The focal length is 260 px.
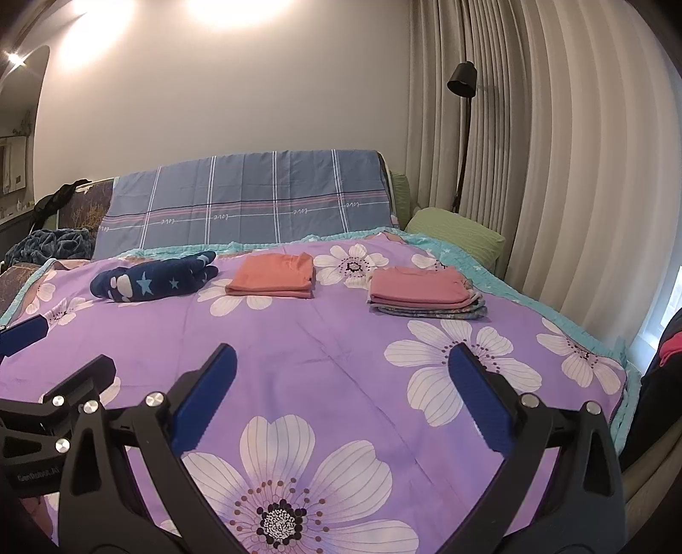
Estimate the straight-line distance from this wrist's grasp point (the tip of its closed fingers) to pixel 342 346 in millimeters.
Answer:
262

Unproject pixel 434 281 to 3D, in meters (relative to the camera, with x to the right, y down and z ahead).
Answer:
(0.198, 0.025, 0.535)

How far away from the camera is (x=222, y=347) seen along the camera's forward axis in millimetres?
103

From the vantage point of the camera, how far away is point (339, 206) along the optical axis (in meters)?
1.229

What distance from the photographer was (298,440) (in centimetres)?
24.1

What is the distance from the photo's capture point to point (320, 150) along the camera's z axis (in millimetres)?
1268

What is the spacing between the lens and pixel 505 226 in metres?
0.940

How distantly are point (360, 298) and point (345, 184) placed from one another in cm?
85.2

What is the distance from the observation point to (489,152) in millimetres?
936

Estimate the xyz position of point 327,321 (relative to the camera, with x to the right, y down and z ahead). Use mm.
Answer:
(-25, 88, 447)

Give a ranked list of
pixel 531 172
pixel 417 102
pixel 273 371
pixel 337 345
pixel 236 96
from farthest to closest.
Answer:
pixel 417 102
pixel 236 96
pixel 531 172
pixel 337 345
pixel 273 371

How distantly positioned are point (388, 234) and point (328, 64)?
3.682 ft

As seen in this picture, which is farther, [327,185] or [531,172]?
[327,185]

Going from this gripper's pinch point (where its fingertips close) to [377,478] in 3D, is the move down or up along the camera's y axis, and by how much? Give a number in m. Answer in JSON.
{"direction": "down", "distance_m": 0.175}

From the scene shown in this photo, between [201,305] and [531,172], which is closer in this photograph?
[201,305]

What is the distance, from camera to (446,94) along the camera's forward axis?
1104mm

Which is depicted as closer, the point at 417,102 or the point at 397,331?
the point at 397,331

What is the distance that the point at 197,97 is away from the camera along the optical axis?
1.051 m

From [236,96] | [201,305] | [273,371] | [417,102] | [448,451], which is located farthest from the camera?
[417,102]

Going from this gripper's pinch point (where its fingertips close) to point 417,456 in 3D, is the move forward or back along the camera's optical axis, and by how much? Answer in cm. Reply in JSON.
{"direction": "forward", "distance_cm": 9.0}

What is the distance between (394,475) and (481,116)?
1.295 m

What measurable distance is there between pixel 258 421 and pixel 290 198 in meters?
1.066

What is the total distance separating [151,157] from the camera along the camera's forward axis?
1.067m

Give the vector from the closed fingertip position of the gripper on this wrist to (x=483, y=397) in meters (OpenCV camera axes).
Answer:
(0.050, 0.009, -0.053)

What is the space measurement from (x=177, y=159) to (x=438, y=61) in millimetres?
1558

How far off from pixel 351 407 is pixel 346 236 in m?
0.932

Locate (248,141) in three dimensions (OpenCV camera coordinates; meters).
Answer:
(-0.508, -0.700, 1.241)
